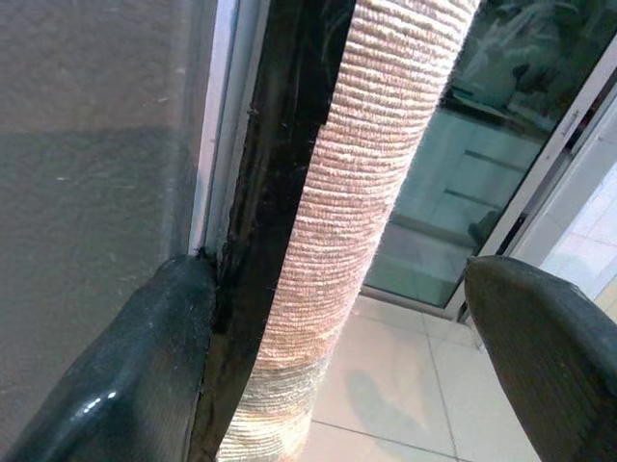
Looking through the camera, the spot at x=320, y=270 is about 9.0 centimeters away.
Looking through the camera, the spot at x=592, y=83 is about 100.2 centimeters away.
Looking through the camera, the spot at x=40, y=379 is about 12.4 centimeters away.
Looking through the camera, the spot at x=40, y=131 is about 8.0 centimeters away.
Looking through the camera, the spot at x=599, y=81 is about 99.9 centimeters away.
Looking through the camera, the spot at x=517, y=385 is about 7.6 centimeters away.
